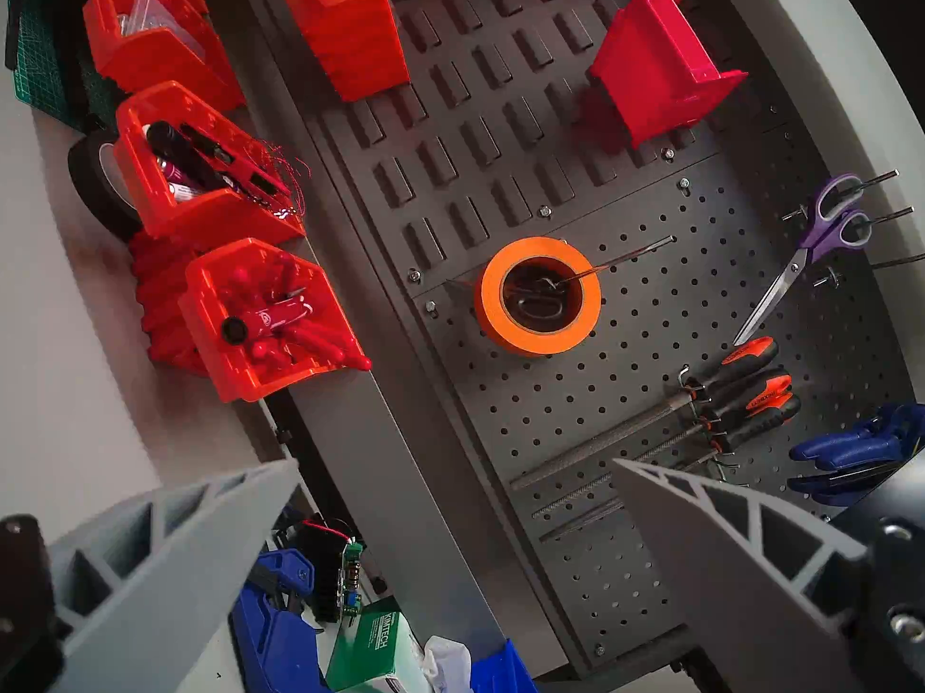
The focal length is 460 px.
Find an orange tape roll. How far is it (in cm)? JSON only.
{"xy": [529, 318], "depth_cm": 44.1}
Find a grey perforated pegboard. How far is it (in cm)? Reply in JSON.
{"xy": [449, 161], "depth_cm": 48.0}
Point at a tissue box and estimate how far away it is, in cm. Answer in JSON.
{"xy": [377, 656], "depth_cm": 39.5}
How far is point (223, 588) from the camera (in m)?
0.083
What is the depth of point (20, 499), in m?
0.207
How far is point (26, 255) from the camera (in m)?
0.283
